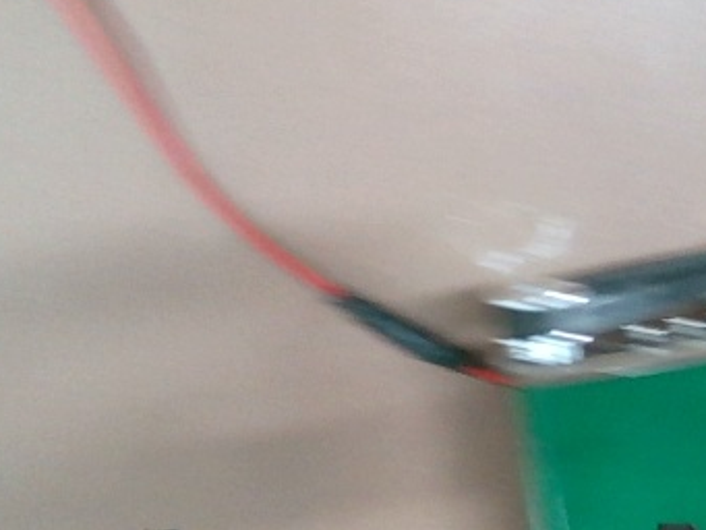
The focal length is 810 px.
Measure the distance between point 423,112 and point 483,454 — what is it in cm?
13.8

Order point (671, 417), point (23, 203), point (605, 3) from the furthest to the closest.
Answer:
point (23, 203)
point (605, 3)
point (671, 417)

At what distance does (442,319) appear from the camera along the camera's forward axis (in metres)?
0.312

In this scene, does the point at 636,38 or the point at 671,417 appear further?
the point at 636,38

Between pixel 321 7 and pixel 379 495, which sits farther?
pixel 379 495

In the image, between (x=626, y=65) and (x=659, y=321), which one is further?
(x=626, y=65)

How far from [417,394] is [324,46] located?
0.452ft

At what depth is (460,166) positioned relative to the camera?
0.987 feet

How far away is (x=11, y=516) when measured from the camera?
340 mm

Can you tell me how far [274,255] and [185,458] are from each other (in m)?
0.089

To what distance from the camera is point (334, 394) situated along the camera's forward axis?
0.321 metres

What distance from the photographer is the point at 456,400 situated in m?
0.318

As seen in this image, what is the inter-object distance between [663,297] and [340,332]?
0.125 m

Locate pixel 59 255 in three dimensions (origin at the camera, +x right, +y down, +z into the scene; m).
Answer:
(-0.108, -0.004, 0.319)

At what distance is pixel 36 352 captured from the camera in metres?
0.327

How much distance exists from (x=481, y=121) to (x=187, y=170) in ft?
0.364

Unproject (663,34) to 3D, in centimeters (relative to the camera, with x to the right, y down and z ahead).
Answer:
(11.6, -8.7, 28.5)

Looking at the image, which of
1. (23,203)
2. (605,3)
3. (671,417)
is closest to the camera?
(671,417)

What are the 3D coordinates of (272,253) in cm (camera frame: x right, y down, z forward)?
(-3.0, -0.5, 31.2)

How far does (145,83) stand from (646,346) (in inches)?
7.87

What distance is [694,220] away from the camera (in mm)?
297

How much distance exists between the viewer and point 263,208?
1.015ft

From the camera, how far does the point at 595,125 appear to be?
29.4cm
